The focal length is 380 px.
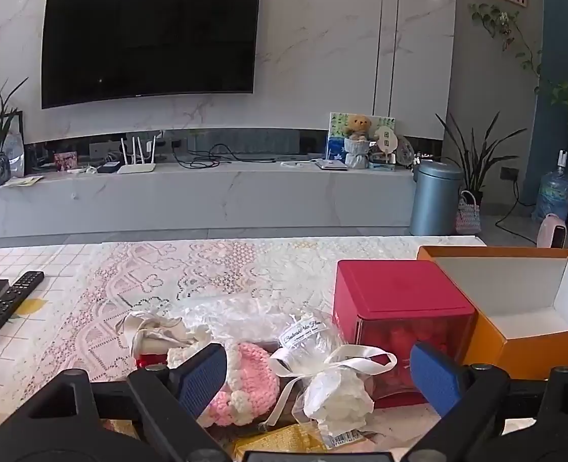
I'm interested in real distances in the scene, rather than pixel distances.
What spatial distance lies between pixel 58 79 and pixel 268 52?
45.66 inches

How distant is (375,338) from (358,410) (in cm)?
9.1

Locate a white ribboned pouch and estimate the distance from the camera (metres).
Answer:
(342, 392), 0.242 metres

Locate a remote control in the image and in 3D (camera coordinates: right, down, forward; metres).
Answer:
[10, 298], at (-0.447, 0.097, 0.488)

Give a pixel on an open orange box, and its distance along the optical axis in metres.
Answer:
[539,306], 0.511 metres

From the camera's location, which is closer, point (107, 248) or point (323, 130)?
point (107, 248)

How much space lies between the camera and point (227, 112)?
1964 mm

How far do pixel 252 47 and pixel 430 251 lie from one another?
1649 millimetres

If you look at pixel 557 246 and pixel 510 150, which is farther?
pixel 510 150

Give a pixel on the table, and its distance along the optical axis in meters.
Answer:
(114, 276), 0.598 meters

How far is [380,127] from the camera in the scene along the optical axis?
204.5 centimetres

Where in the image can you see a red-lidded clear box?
(400, 306)

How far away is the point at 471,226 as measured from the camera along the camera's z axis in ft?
6.32

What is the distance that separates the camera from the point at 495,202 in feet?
7.68

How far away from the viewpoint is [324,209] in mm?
1954

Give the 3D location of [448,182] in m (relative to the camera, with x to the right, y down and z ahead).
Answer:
(0.811, -0.252, 1.743)

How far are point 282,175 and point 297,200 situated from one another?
0.488ft

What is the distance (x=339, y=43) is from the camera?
1883 mm

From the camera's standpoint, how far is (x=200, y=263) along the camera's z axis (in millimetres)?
646

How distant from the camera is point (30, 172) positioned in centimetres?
191.8

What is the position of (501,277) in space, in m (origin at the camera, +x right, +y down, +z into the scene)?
(0.316, 0.064, 0.482)

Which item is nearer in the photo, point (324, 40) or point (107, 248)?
point (107, 248)
